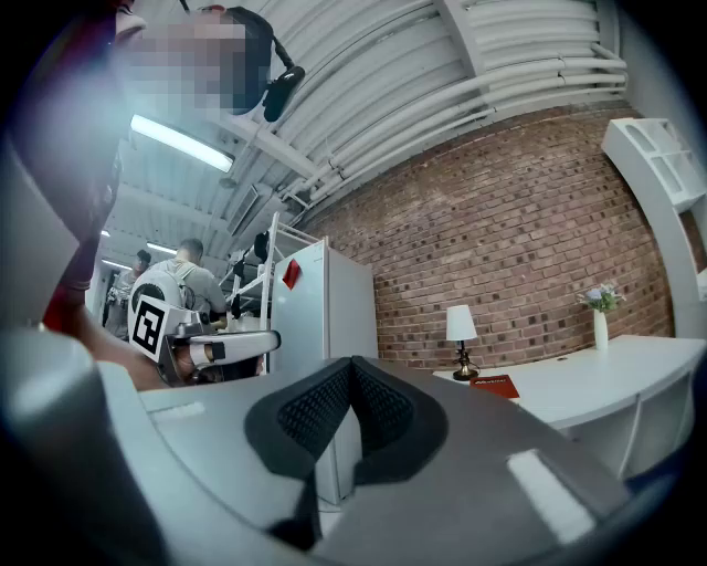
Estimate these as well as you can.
Tell me how far into the scene the lamp at (457, 332) sits, measured from the camera. Round it. Spell it out.
=> seventy-four centimetres
How far off is the spot at (344, 282) from whoever took this picture? Round it. Spell it out.
=> ninety-eight centimetres
Determine the additional camera distance of the spot at (451, 196) over the spot at (314, 308). Round it. Spell it out.
=> twenty-seven centimetres
